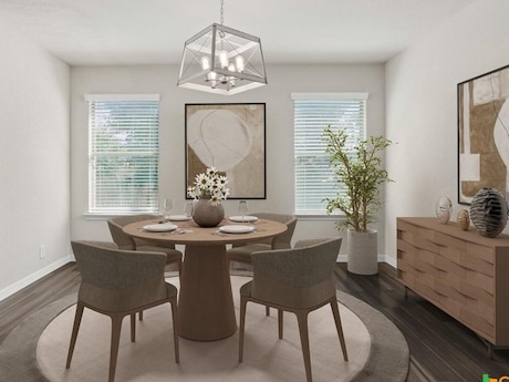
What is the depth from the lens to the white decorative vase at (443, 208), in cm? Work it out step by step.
Opposite edges: (446, 196), (441, 222)
True size parallel to the image plane: about 23.7 cm
Apparent size = sqrt((446 - 441)^2 + (222 - 196)^2) = 26 px
Focal length: about 370 px
Distance = focal length * true size / apparent size = 370 * 23.7 / 26 = 337.3 cm
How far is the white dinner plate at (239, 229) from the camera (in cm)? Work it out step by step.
Opposite edges: (219, 229), (254, 229)
True size parallel to the image plane: about 25.1 cm
Apparent size = 254 - 219 = 35 px
Distance = focal length * true size / apparent size = 370 * 25.1 / 35 = 265.3 cm
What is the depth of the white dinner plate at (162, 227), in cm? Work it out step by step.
Opposite edges: (142, 229), (177, 226)
True size parallel to the image plane: about 25.4 cm
Apparent size = sqrt((177 - 142)^2 + (229 - 226)^2) = 35 px
Distance = focal length * true size / apparent size = 370 * 25.4 / 35 = 268.5 cm
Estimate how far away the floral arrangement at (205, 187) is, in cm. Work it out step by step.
Opposite edges: (187, 189), (229, 189)
True size parallel to the image plane: about 32.5 cm
Apparent size = 229 - 187 = 42 px
Distance = focal length * true size / apparent size = 370 * 32.5 / 42 = 286.3 cm
